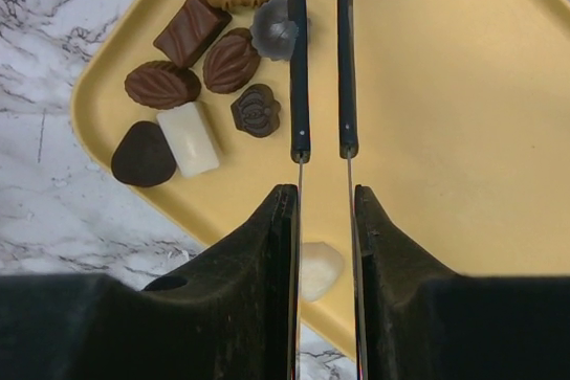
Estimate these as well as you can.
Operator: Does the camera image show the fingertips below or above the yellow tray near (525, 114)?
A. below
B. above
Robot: A. below
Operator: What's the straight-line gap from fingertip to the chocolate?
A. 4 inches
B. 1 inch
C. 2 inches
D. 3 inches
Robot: A. 4 inches
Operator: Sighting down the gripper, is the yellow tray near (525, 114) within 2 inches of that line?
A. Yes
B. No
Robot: B. No
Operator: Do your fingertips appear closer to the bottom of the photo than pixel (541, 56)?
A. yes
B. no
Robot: A. yes
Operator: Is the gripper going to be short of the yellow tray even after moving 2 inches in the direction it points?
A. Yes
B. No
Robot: A. Yes
